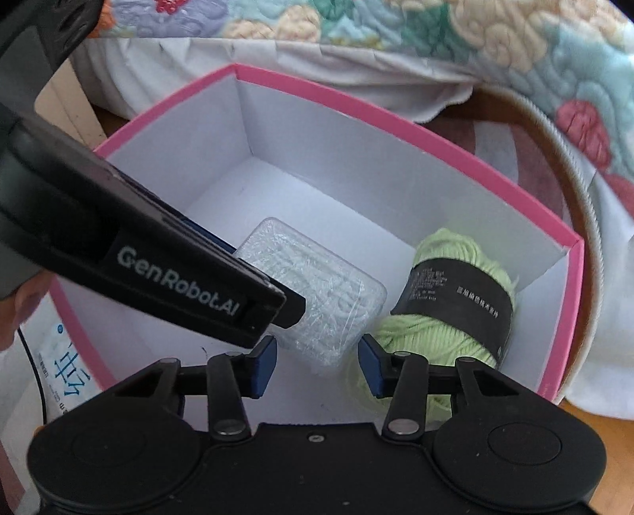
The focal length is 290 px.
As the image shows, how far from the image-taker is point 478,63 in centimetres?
13.7

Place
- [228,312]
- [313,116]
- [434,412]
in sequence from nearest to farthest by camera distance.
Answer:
[228,312] < [434,412] < [313,116]

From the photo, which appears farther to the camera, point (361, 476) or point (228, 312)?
point (228, 312)

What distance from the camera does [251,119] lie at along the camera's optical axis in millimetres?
235

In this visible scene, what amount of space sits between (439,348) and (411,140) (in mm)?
119

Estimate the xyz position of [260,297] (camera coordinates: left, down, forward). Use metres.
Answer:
(0.015, 0.006, 0.078)

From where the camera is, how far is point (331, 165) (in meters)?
0.222

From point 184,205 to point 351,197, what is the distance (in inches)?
5.97

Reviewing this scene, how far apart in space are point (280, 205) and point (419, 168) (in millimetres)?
130

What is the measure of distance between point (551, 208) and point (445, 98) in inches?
4.76

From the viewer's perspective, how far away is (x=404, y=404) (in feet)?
0.207

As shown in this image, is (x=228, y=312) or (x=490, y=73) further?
(x=490, y=73)

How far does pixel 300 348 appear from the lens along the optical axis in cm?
14.9

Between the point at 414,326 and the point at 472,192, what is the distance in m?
0.087

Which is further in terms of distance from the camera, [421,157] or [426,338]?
[421,157]

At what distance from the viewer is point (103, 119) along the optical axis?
34.8 cm

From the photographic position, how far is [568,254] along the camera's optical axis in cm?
12.4

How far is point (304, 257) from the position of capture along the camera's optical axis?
161mm

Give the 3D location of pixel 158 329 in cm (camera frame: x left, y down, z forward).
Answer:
(12.3, 4.3, 20.5)

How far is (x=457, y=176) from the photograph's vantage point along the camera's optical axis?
153 millimetres

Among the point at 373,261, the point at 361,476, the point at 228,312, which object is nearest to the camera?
the point at 361,476

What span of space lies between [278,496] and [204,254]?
4.9 cm

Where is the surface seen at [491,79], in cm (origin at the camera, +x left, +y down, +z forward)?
(-12.2, -13.6, 14.4)
